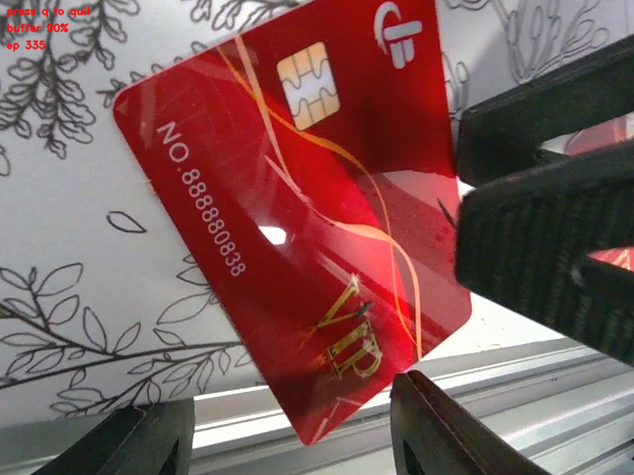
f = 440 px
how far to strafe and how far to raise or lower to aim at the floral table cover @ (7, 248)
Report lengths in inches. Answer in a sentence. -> In the wrist camera view, aligning the jaws with the floral table cover @ (7, 248) takes a move of 1.4in left and 1.8in up.
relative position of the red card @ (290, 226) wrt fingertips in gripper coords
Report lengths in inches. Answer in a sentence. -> Using the gripper's own axes, the move from the fingertips to the red card @ (290, 226) is 0.0in left, 1.6in up and 0.1in back.
